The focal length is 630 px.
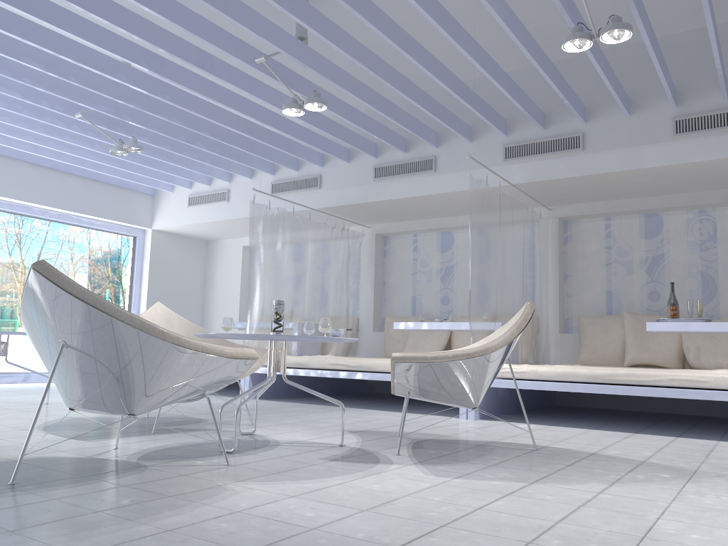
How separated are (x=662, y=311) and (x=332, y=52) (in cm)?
390

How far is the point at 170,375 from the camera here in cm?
229

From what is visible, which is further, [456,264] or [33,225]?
[33,225]

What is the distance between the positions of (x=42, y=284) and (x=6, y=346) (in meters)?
2.99

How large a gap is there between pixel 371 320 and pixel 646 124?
3.71 meters

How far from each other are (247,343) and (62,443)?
2.96 m

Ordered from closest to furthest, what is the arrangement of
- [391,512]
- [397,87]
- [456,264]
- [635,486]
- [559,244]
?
1. [391,512]
2. [635,486]
3. [397,87]
4. [559,244]
5. [456,264]

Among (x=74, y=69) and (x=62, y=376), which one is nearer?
(x=62, y=376)

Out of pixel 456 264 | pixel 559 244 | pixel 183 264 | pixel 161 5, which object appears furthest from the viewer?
pixel 183 264

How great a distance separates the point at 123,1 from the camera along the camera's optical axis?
4.83 m

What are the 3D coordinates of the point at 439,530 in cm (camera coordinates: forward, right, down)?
(170, 20, 69)

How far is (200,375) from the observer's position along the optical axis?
2370 mm

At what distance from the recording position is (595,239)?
6.39m

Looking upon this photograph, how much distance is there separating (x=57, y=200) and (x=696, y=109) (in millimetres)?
6606

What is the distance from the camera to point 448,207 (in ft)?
21.9

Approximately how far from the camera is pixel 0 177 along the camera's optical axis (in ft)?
22.2

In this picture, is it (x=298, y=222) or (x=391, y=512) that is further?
(x=298, y=222)

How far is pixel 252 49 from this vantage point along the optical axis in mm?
4492

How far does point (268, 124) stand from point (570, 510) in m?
4.49

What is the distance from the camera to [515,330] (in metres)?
3.03

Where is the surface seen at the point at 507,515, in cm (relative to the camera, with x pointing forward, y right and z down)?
(188, 43, 72)

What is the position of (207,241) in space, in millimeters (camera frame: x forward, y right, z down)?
(9208, -2290, -462)

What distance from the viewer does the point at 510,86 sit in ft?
15.9
